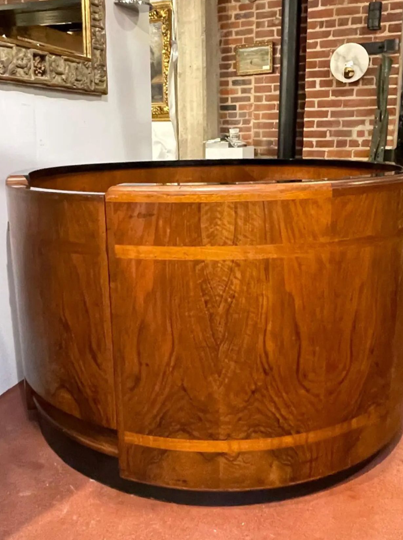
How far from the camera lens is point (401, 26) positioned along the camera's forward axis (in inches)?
155

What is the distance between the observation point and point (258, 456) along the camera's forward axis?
4.32 feet

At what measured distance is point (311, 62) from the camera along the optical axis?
4255 mm

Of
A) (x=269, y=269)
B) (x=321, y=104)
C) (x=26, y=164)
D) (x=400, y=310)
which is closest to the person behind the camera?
(x=269, y=269)

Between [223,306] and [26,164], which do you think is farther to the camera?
[26,164]

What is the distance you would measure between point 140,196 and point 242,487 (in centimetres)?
78

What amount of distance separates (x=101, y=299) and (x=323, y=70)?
143 inches

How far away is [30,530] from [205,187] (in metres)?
0.93

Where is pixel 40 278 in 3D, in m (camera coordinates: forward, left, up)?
(1.42, 0.44, -0.02)

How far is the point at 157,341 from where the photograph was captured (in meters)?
1.26

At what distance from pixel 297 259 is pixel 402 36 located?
3.64 m

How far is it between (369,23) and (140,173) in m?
2.67

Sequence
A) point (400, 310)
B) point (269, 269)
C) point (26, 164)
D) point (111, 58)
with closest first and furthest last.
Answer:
point (269, 269) → point (400, 310) → point (26, 164) → point (111, 58)

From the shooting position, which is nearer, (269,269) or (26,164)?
(269,269)

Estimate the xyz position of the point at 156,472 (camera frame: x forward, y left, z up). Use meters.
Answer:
(1.34, 0.12, -0.52)

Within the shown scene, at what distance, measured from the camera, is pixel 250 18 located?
468 centimetres

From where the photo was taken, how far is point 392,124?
4079mm

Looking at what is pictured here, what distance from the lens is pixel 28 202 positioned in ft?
4.55

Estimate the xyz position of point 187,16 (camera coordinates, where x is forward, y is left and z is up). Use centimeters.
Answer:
(446, 12, 220)

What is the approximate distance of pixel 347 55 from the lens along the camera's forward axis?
409cm

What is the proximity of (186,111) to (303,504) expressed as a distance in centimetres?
385

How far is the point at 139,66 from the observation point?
2764 millimetres

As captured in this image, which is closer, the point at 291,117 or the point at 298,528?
the point at 298,528
